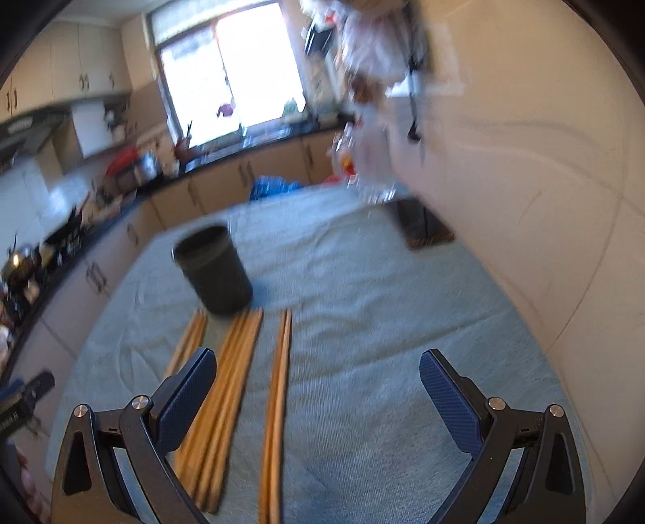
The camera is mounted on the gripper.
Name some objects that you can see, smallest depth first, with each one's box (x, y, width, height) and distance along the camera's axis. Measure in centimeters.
- wooden chopstick: [174, 311, 74, 178], 17.0 cm
- wooden chopstick: [207, 309, 56, 204], 20.0 cm
- dark gray cup: [172, 225, 81, 90], 25.6 cm
- wooden chopstick: [165, 309, 36, 68], 25.7 cm
- blue plastic bag: [249, 176, 55, 26], 94.3 cm

